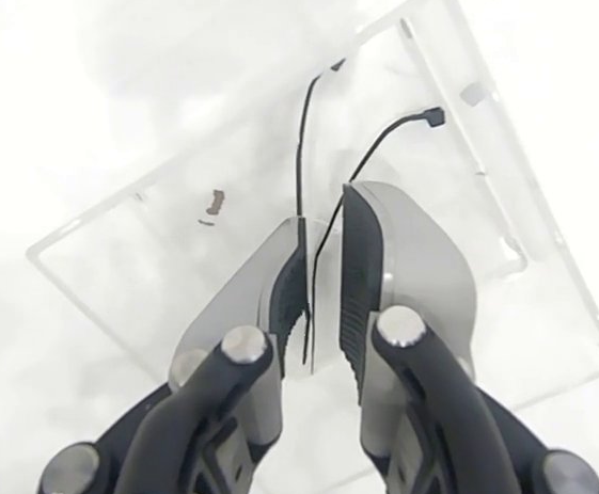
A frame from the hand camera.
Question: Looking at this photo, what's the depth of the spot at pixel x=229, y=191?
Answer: 13.5 centimeters

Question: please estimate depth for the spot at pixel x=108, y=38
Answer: 11.7 centimeters

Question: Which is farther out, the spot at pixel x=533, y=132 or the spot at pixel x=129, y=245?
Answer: the spot at pixel x=129, y=245

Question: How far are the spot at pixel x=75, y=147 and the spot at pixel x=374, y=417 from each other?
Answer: 10.4 centimeters

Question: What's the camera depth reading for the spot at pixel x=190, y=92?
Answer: 12.2 centimeters

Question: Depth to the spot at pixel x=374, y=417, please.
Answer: 8.5 centimeters

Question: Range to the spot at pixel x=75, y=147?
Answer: 13.1 centimeters

